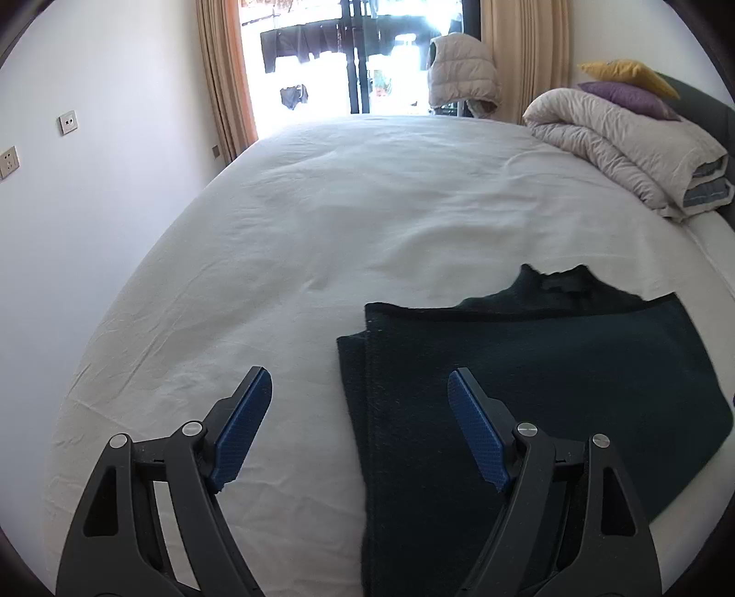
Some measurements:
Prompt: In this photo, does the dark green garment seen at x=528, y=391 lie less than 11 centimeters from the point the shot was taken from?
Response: No

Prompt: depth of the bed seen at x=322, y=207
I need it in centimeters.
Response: I'd say 44.3 centimeters.

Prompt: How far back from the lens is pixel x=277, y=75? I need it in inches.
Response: About 94.1 inches.

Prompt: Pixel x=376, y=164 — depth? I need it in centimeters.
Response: The camera is 59.4 centimeters from pixel x=376, y=164.

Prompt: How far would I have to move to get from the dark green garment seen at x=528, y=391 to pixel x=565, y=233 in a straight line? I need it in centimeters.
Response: ~32.8 centimeters

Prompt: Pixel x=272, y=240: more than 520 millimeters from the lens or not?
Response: No

